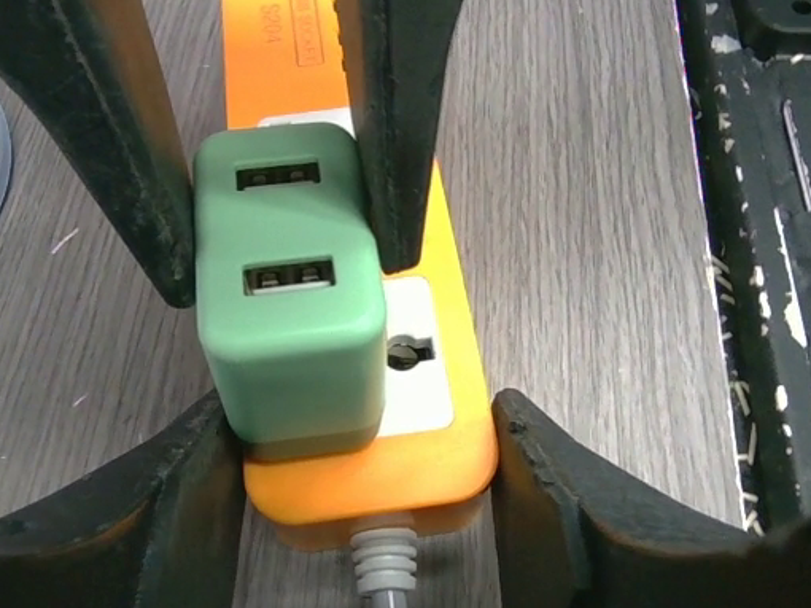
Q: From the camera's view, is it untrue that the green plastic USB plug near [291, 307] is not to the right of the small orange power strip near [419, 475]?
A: no
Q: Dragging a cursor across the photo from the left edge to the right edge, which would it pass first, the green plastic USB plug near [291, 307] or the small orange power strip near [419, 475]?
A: the green plastic USB plug
